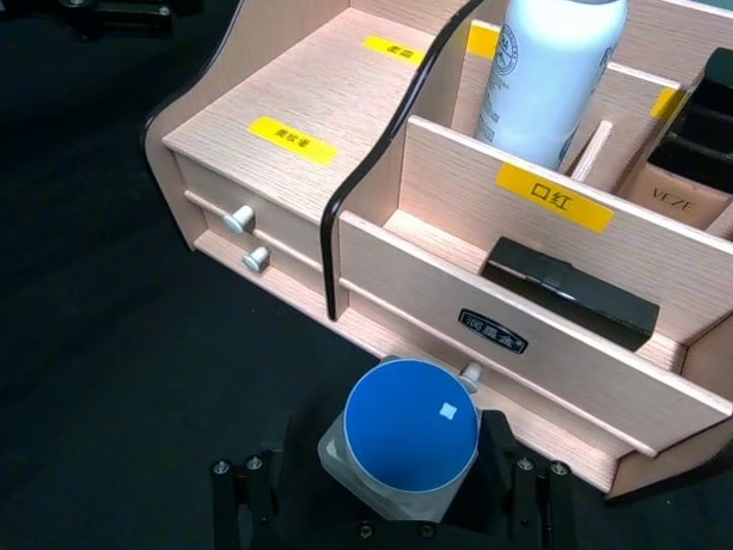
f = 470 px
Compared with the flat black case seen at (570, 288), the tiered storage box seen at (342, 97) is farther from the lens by 2.0 inches.
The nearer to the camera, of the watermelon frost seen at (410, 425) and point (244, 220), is the watermelon frost seen at (410, 425).
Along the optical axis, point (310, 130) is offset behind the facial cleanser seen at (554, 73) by 2.7 inches.
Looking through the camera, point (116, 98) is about 15.6 inches away.
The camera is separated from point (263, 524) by 4.6 inches.
